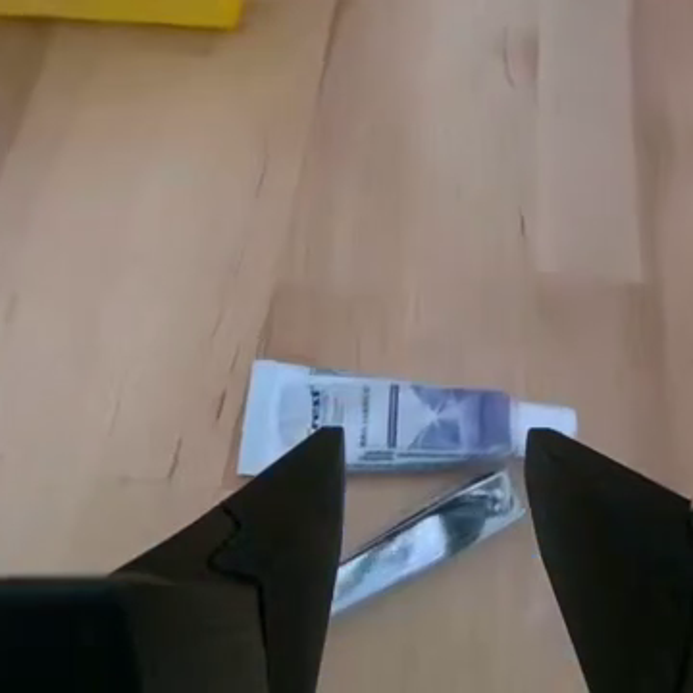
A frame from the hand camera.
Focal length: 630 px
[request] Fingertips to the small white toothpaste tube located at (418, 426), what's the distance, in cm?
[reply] Roughly 7.5cm.
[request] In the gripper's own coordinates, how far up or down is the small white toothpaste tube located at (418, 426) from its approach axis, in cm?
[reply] Down 2.8cm.
